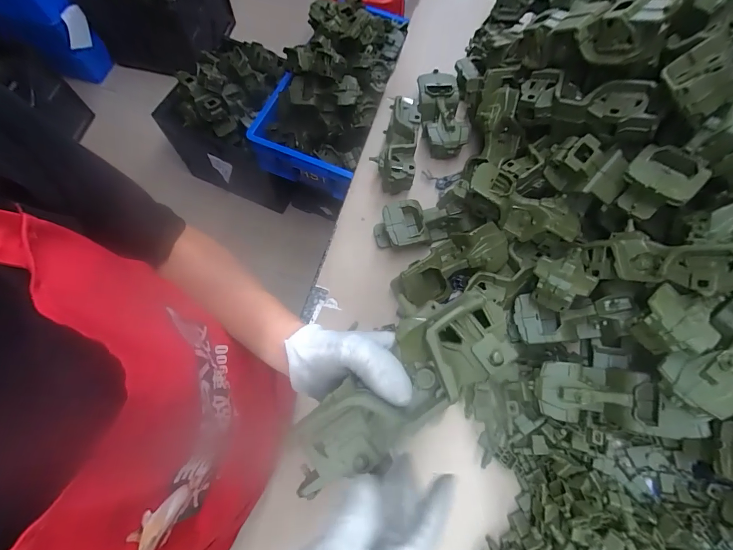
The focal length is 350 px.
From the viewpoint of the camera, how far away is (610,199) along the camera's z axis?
482mm

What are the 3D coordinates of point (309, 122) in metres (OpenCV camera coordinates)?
(-0.152, -0.405, 0.922)

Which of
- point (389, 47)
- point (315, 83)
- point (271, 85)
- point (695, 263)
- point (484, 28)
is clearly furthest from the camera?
point (271, 85)

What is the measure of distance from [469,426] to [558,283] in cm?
24.4

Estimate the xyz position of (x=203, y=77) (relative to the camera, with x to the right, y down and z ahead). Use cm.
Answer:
(-50.0, -60.6, 106.4)

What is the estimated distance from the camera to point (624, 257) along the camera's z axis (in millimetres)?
454

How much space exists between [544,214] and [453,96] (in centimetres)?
31.5

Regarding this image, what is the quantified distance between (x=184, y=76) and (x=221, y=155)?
0.248 m

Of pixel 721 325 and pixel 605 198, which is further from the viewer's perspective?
pixel 605 198

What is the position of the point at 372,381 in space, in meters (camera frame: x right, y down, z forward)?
(0.004, 0.074, 0.239)

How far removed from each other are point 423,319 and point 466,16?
1281mm

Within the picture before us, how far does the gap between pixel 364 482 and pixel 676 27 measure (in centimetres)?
68.1

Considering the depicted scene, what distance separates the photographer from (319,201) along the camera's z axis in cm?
131.5

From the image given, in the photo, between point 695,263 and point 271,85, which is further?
point 271,85

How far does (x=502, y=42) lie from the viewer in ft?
2.039

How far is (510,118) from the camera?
21.62 inches

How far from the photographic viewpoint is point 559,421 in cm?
48.0

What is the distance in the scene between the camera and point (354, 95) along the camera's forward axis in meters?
0.859

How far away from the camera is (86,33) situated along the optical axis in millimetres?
1427

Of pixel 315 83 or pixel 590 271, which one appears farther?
pixel 315 83

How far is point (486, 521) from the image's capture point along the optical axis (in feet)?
1.563

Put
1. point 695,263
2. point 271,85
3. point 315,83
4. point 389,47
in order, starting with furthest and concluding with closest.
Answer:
point 271,85, point 389,47, point 315,83, point 695,263

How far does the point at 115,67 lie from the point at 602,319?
6.795ft
